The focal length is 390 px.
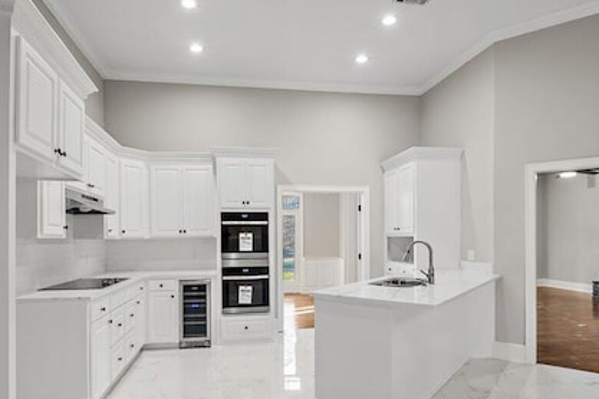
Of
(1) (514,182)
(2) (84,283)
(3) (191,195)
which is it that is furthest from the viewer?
(3) (191,195)

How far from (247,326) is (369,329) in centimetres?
254

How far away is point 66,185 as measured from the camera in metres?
3.31

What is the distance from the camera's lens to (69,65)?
2.65 m

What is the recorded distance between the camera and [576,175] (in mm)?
9482

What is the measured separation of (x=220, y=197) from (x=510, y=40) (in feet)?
12.1

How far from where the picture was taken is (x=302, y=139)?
5.81 metres

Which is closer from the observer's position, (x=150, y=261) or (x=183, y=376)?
(x=183, y=376)

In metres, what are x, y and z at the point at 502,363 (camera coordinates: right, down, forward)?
(2.10, 1.72, 4.02)

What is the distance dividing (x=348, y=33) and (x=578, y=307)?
20.9ft

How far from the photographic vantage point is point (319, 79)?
575 cm

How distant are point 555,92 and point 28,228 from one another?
194 inches

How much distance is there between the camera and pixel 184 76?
5464 millimetres

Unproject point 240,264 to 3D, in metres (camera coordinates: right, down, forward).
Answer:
(-0.75, 0.83, 4.88)

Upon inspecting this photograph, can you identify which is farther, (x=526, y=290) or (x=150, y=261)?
(x=150, y=261)

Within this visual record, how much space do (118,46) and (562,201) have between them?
1003 cm

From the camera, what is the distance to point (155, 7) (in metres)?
3.91

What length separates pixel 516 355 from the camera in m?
4.11

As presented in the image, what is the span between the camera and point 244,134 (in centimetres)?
564

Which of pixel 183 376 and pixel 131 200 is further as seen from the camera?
pixel 131 200

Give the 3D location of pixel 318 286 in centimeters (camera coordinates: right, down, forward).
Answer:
(42, 201, 891)

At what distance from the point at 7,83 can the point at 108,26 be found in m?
2.74

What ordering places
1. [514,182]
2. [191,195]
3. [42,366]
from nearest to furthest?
[42,366]
[514,182]
[191,195]
